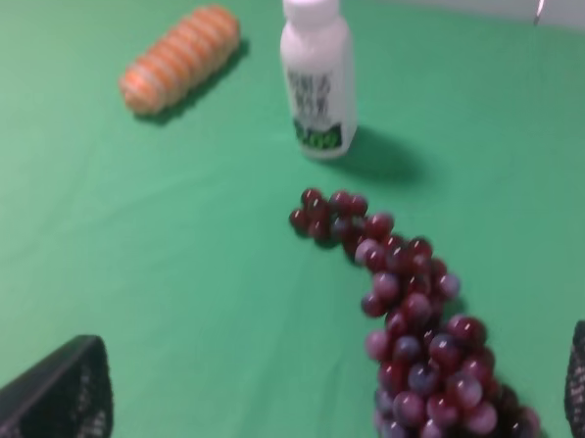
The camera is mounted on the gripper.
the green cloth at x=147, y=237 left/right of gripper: Left
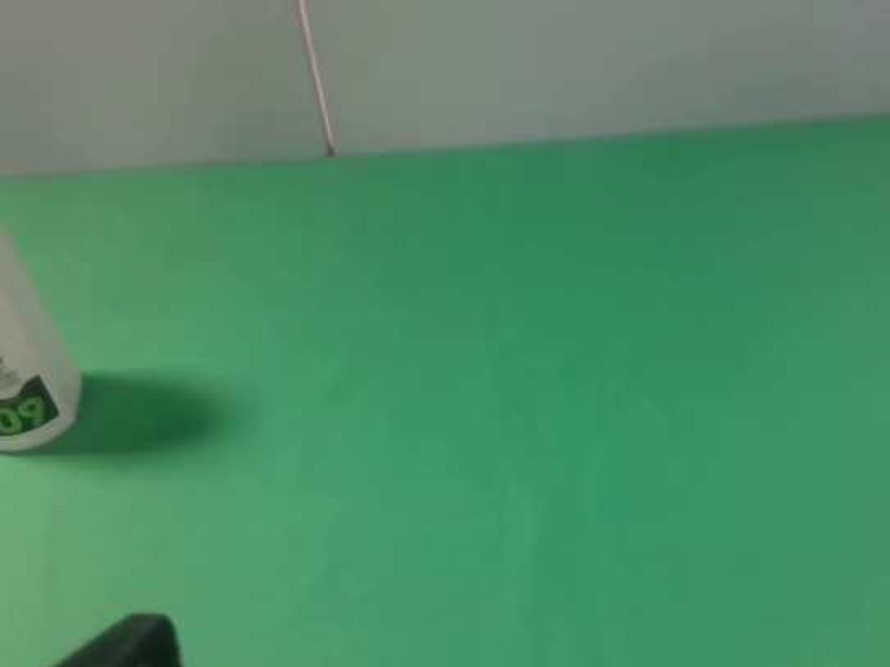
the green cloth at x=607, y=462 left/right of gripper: Right
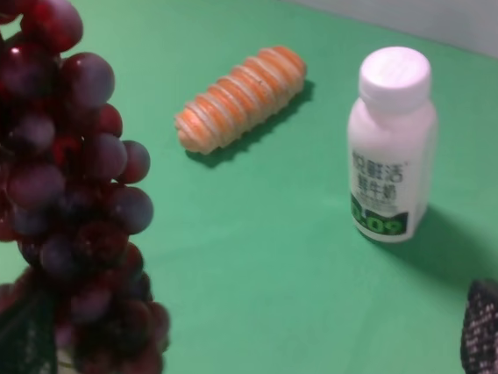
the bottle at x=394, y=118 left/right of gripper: Right
